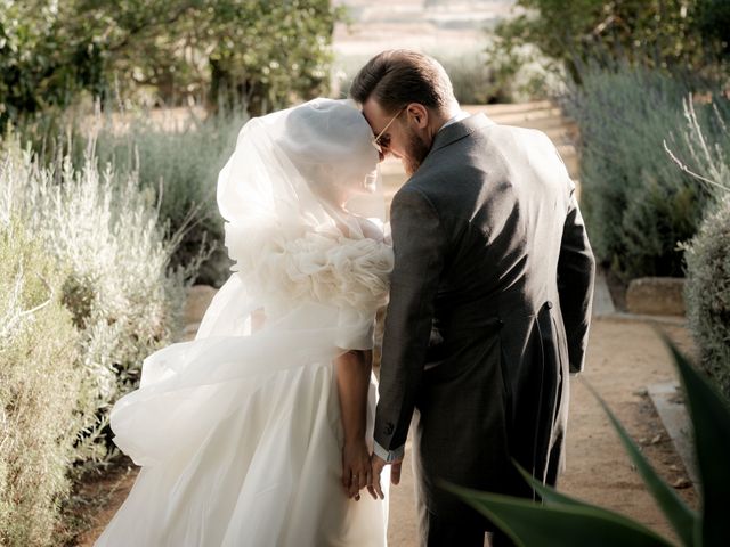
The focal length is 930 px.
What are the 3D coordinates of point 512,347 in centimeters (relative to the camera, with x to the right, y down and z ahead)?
(36, 18, 225)

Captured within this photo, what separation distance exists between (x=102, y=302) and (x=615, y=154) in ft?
14.8

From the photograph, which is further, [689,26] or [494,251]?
[689,26]

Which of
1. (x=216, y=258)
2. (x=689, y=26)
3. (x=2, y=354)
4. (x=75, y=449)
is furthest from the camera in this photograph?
(x=689, y=26)

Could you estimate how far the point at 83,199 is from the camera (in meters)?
4.26

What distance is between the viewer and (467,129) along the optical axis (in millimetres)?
2244

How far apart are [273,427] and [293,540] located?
0.29 meters

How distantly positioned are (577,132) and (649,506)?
7.71 metres

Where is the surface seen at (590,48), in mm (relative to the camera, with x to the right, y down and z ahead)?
(2724, -2724, 11250)

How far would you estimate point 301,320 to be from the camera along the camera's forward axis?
7.77ft

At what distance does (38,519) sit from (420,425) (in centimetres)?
138

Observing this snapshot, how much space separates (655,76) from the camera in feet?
28.0

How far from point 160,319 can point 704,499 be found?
3728 mm

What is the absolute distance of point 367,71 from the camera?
231 centimetres

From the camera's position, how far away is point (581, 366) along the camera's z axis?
2811 mm

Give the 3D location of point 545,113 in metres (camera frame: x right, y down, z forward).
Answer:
(2.88, -2.55, 14.83)

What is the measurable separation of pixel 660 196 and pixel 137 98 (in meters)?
5.34

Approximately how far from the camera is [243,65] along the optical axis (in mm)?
9648

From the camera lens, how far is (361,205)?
2.50 metres

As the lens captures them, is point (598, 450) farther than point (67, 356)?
Yes

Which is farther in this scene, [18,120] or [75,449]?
[18,120]

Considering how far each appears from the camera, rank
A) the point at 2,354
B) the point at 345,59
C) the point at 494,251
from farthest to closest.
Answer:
the point at 345,59
the point at 2,354
the point at 494,251

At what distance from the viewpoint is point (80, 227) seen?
14.1ft
